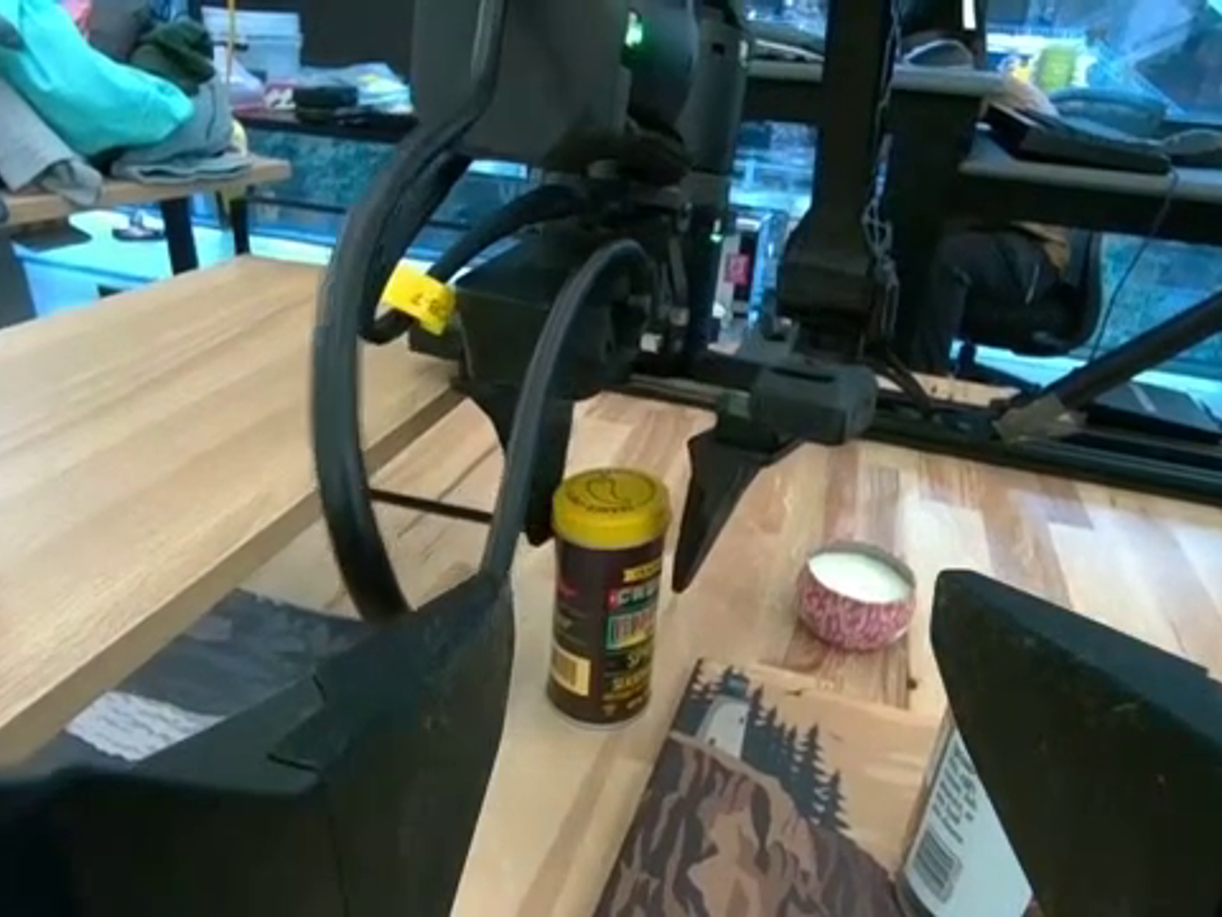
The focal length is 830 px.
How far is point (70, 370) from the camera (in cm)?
31.2
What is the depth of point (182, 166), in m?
1.16
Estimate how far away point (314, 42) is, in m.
2.53
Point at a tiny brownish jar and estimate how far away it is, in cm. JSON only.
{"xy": [612, 508], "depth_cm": 32.7}
